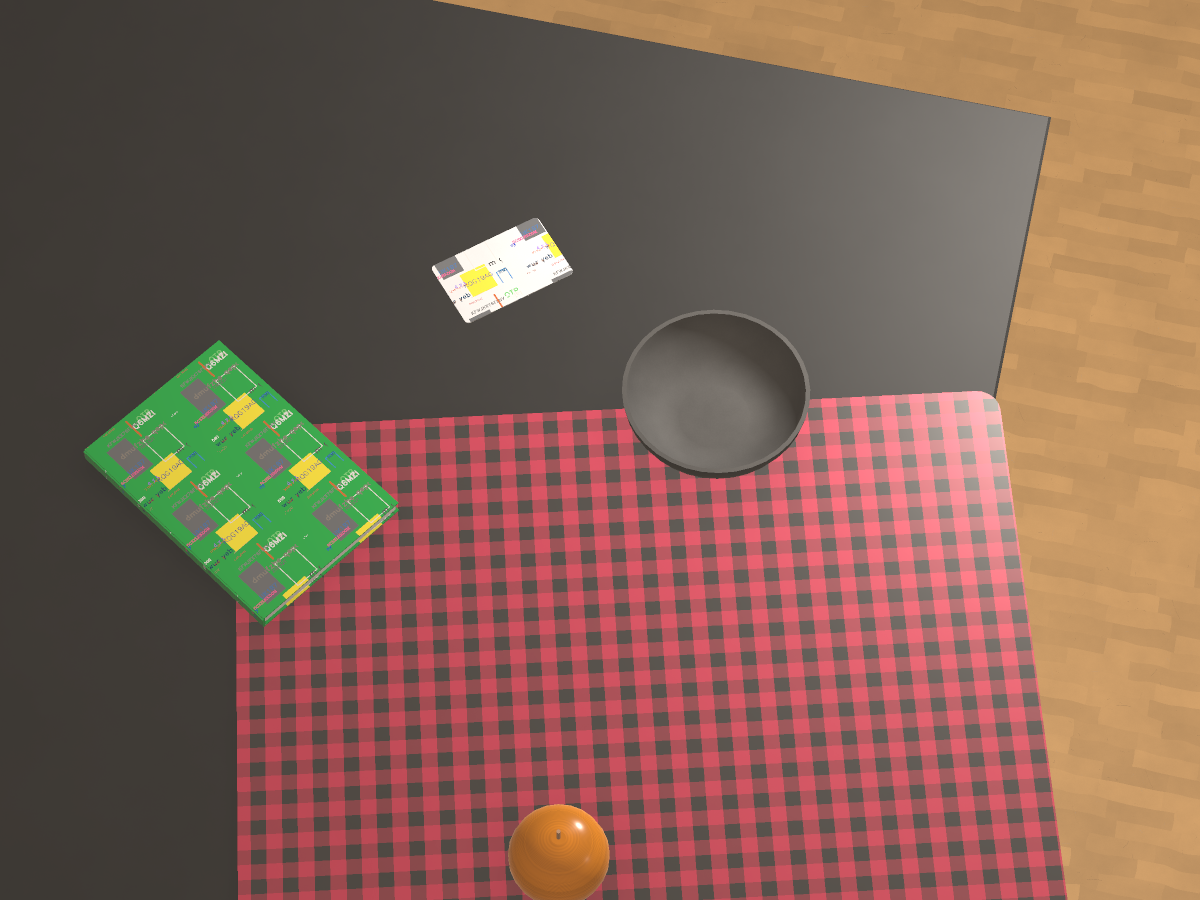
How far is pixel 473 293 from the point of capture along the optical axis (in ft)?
7.501

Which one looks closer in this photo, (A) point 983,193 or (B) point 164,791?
(B) point 164,791

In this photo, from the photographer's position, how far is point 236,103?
7.759 ft

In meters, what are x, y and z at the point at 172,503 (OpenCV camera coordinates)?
(-0.287, 0.036, 2.191)

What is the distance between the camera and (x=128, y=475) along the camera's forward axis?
2.201 m

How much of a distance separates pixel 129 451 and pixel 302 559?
5.75 inches

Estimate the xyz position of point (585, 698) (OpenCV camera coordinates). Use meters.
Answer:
(-0.009, 0.163, 2.134)

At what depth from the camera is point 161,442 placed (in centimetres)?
221.3

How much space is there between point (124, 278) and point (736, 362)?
1.427 ft

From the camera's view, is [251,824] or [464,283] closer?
[251,824]

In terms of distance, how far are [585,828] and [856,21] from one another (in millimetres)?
1579

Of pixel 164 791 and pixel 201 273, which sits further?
pixel 201 273

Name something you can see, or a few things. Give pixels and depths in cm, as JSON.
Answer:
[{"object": "card", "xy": [502, 270], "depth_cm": 229.6}, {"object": "book", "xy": [241, 482], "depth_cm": 219.8}]

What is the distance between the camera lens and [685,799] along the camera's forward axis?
2100 millimetres

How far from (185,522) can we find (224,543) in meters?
0.031

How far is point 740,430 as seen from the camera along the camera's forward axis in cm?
222.7

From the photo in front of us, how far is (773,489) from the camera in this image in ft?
7.250

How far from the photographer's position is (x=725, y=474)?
217.4 centimetres
